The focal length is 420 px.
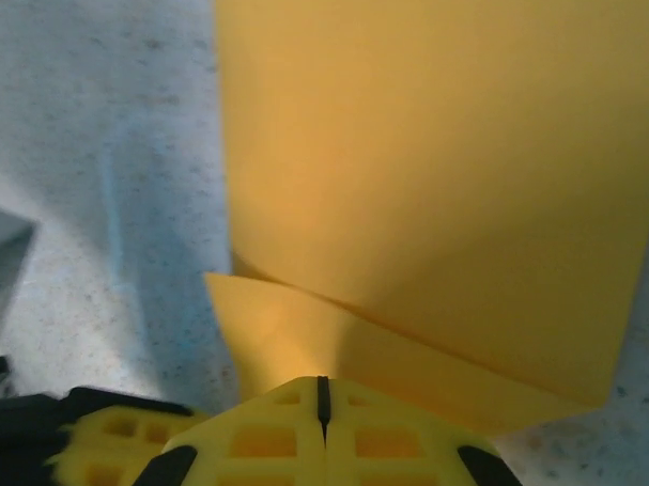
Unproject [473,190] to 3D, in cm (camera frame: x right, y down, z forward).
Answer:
(2.6, -0.9, 7.5)

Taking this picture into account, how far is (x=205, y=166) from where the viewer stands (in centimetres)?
12.5

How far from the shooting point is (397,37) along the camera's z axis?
0.08 m

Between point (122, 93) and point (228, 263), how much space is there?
0.08 metres

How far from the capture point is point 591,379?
0.07 m

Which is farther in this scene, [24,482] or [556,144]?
[24,482]

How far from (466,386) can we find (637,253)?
0.04m

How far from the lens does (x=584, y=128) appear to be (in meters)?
0.06

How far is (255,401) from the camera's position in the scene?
3.06 inches

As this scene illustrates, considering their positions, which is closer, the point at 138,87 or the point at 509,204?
the point at 509,204

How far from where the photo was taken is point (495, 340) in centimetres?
7.6

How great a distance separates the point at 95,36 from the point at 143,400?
13.2 centimetres

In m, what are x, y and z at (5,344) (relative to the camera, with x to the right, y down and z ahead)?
(-0.306, 0.098, 0.394)

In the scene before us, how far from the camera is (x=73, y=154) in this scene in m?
0.19

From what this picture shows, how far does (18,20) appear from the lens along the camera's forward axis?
19.6 cm

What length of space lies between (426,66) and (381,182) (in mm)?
23

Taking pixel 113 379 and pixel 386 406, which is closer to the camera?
pixel 386 406

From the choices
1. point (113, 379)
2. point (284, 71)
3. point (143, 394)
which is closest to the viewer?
point (284, 71)

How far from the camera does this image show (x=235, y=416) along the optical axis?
0.234 feet

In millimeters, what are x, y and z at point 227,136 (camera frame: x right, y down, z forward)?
(-27, -30, 116)

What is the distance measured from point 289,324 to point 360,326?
0.02 m

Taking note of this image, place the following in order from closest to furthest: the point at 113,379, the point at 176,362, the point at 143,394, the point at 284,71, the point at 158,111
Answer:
the point at 284,71 < the point at 158,111 < the point at 176,362 < the point at 143,394 < the point at 113,379

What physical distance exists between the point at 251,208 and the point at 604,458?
0.09 metres
